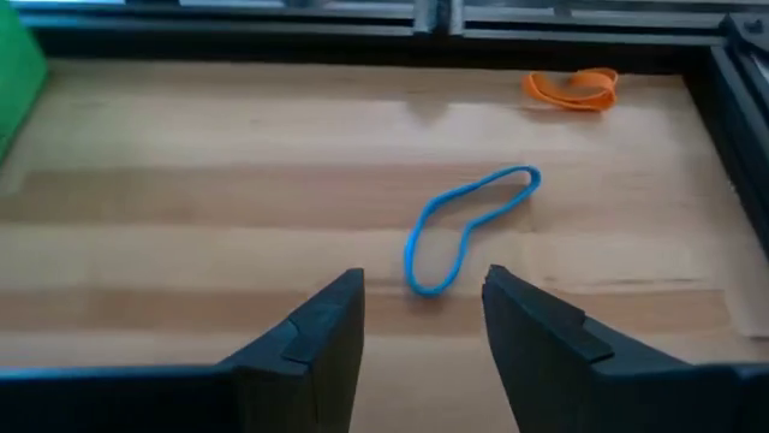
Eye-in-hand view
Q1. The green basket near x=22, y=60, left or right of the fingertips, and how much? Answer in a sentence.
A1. The left/right gap between the gripper fingers and the green basket near x=22, y=60 measures 18.3 centimetres to the left.

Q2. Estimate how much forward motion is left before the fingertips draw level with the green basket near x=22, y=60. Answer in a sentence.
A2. Along the tool axis, the green basket near x=22, y=60 sits beyond the tool tip by 9.8 centimetres.

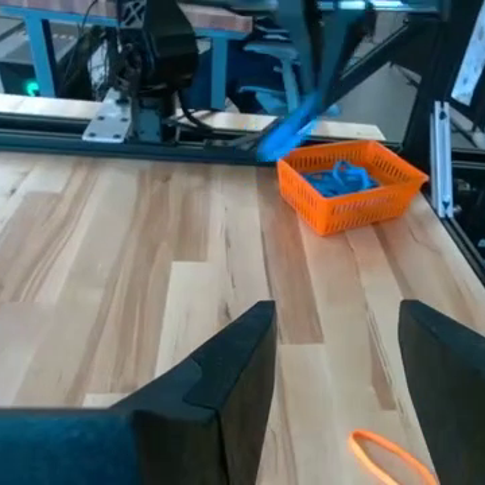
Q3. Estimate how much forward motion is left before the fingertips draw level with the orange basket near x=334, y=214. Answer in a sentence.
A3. Along the tool axis, the orange basket near x=334, y=214 sits beyond the tool tip by 35.2 centimetres.

